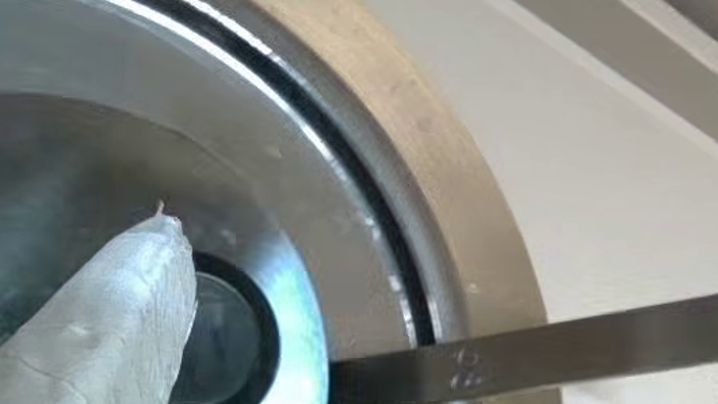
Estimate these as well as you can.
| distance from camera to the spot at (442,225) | 0.274 m |
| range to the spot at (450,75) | 0.309 m |
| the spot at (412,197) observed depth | 0.272 m |
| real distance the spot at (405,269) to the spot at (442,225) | 0.020 m |
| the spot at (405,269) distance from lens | 0.264 m |
